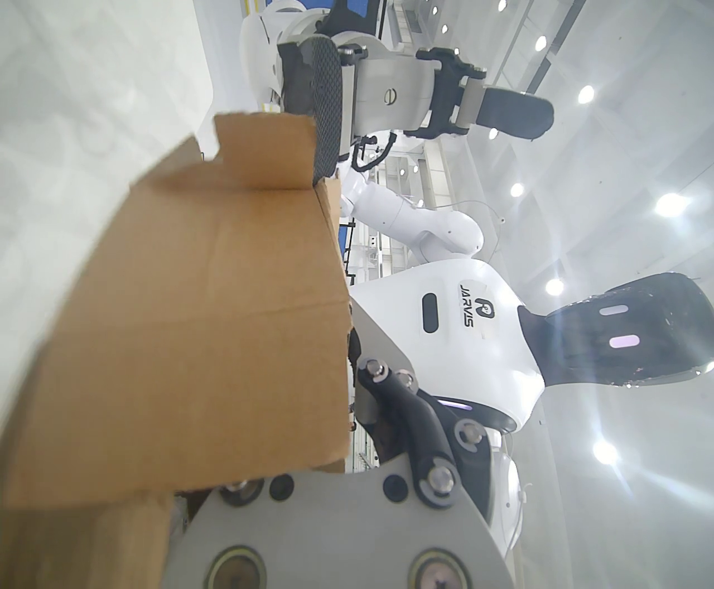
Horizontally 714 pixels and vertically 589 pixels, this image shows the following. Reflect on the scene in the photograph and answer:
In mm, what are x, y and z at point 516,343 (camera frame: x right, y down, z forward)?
(265, 67, 396)

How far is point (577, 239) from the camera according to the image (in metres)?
3.077

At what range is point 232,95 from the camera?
2.027 metres

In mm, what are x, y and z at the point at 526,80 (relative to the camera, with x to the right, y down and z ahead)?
(2750, -3264, 3687)

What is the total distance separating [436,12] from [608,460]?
8223 millimetres

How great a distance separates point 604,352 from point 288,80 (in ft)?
1.775

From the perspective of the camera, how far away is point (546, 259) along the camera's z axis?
3467 mm

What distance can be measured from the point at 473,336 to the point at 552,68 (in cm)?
509.8

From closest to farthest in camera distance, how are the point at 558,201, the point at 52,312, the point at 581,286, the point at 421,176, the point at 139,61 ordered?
the point at 52,312
the point at 139,61
the point at 581,286
the point at 558,201
the point at 421,176

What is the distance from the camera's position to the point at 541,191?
11.634 ft

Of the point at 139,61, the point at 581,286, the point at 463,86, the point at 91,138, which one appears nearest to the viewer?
the point at 463,86

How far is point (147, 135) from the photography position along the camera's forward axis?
0.373m

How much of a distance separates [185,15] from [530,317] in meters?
0.788

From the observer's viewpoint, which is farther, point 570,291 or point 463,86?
point 570,291

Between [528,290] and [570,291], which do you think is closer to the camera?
[570,291]

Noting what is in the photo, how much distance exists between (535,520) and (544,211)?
13.148 ft

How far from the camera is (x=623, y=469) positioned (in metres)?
2.349

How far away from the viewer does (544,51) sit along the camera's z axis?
334.3cm

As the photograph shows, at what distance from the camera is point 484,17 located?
4.267 meters

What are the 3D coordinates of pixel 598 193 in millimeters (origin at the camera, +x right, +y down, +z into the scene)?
(2931, -1207, 2848)

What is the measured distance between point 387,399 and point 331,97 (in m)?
0.127

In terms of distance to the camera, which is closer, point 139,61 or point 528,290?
point 139,61

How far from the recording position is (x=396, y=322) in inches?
17.15
